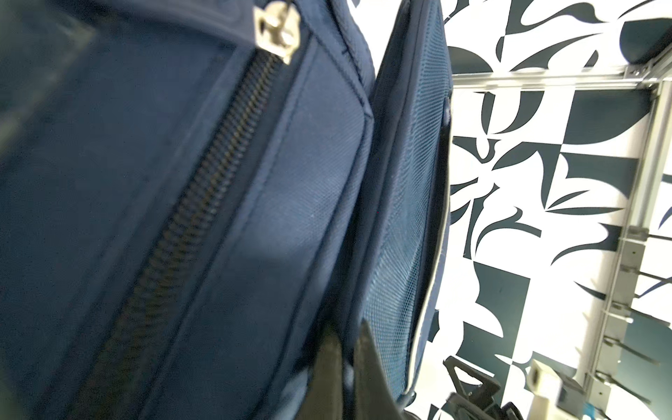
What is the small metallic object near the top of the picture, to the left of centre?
It appears to be the metal slider of a zipper.
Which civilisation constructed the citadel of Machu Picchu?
The Inca civilisation constructed Machu Picchu.
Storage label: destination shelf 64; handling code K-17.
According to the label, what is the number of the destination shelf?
Shelf 64.
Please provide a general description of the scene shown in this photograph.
The photograph is a tilted close-up of dark navy fabric with stitched seams and a zipper, with a mesh-textured section beside it. Behind it on the right are a white surface with a bold dark pattern of curved shapes and a pale metal frame. Dark, narrow shapes extend into view from the bottom edge.
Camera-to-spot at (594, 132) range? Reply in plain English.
Depth: 56.4 cm.
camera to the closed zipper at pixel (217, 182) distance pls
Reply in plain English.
I'd say 5.8 cm.
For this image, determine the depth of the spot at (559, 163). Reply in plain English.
Around 59.4 cm.
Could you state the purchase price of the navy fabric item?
The purchase price cannot be determined from the photograph.
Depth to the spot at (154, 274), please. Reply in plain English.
Its depth is about 5.6 cm.
